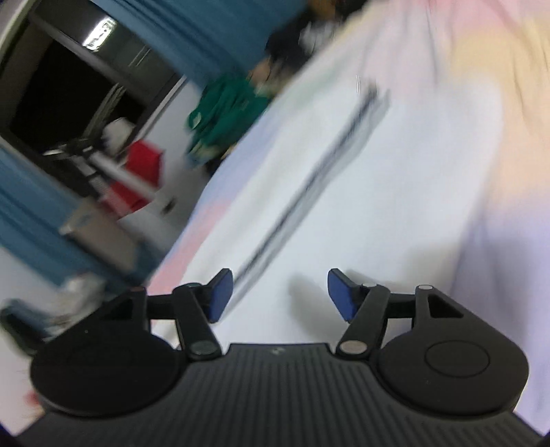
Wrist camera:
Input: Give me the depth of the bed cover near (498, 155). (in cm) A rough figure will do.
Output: 15 centimeters
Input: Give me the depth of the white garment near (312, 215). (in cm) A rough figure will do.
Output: 27 centimeters
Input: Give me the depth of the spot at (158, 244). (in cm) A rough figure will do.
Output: 136 centimeters
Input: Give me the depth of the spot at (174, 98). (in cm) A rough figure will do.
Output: 139 centimeters
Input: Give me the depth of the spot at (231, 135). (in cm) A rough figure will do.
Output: 109 centimeters
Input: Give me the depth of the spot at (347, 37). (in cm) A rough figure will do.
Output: 43 centimeters
